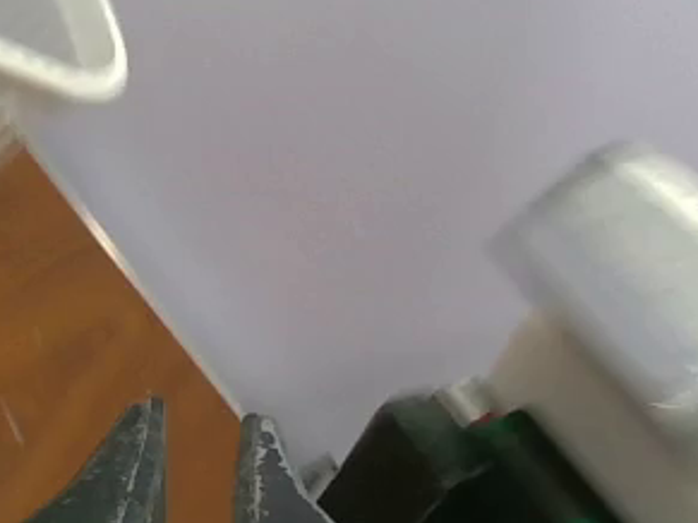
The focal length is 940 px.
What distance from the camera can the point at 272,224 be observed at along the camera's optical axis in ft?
2.655

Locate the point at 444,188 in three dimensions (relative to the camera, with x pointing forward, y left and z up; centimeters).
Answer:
(76.2, -7.5, 5.8)

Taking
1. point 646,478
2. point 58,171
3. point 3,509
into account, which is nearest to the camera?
point 646,478

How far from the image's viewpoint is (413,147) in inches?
29.92

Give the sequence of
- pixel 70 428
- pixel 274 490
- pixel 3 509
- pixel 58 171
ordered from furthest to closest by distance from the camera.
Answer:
pixel 58 171
pixel 70 428
pixel 3 509
pixel 274 490

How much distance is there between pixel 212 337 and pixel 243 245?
0.295 ft

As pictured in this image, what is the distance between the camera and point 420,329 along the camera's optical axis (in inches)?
31.46

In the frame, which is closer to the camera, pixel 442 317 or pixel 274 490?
pixel 274 490

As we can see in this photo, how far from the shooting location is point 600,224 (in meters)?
0.131

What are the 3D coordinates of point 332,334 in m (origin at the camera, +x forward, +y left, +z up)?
(0.821, 0.016, -0.064)

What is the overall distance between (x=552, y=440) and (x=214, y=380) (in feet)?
2.165

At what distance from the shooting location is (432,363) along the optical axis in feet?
2.637

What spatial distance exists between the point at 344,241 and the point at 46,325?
0.260 meters

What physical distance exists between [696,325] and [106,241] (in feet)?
2.368

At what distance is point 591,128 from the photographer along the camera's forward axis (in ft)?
2.369

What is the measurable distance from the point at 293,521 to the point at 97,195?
2.588 ft

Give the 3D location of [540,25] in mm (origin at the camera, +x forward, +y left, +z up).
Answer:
(712, -140, 175)

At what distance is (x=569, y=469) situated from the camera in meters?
0.165

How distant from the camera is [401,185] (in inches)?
30.35

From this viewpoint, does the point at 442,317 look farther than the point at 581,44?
Yes

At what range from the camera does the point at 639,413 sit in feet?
0.498

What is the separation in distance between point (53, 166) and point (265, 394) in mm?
286

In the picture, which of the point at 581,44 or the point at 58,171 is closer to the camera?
the point at 581,44
